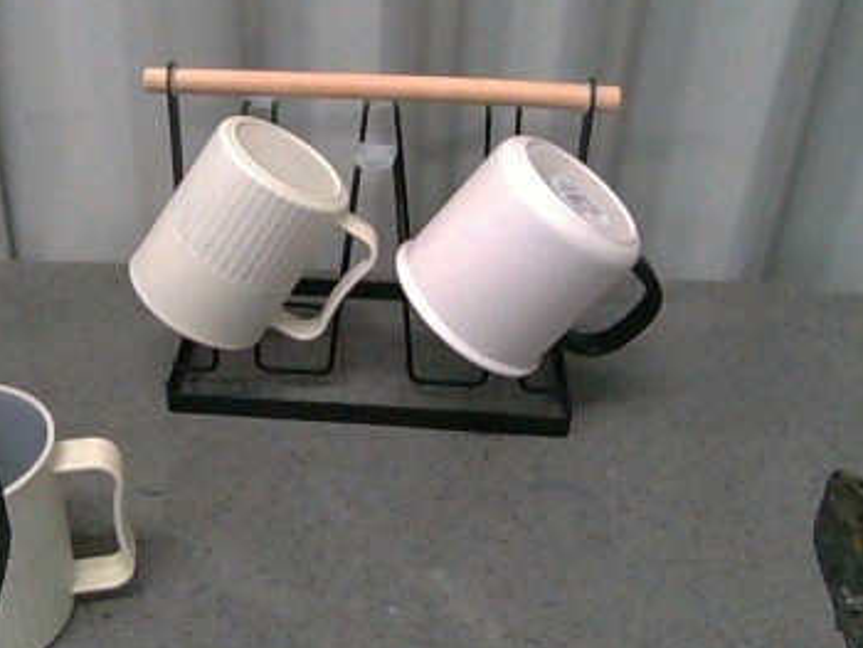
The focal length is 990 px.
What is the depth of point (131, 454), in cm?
52.8
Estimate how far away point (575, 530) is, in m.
0.479
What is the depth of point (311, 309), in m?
0.611
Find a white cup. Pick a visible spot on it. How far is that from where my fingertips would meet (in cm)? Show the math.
Where the fingertips would meet: at (389, 495), depth ~ 10.0 cm
White cup: at (257, 203), depth ~ 47.0 cm
Forward = object depth - fingertip depth = 47.0 - 10.0 = 37.0 cm
Right of the fingertips ~ -3.4 cm
Down from the fingertips ~ -5.7 cm
Distance = sqrt(forward**2 + right**2 + down**2) = sqrt(37.0**2 + (-3.4)**2 + (-5.7)**2) = 37.6 cm
